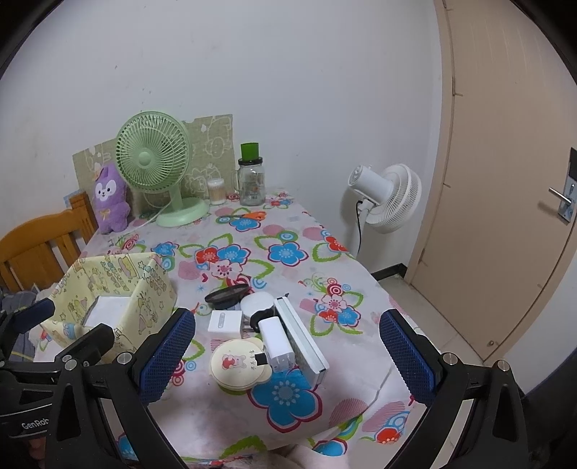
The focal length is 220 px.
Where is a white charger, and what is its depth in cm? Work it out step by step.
Location: (276, 341)
Endpoints: (264, 347), (289, 341)
Apparent size = √((289 - 264)² + (347 - 341)²) = 26 px
True size ≈ 2.8 cm
Distance = focal length × true size / apparent size = 220 × 2.8 / 26 = 23.7 cm
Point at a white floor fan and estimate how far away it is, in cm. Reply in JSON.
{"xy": [391, 197], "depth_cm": 72.4}
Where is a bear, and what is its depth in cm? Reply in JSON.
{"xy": [238, 364], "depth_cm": 24.3}
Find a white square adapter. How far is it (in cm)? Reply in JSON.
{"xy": [225, 321], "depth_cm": 28.1}
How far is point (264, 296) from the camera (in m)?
0.332
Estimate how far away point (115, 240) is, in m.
0.503
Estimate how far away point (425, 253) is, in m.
1.181
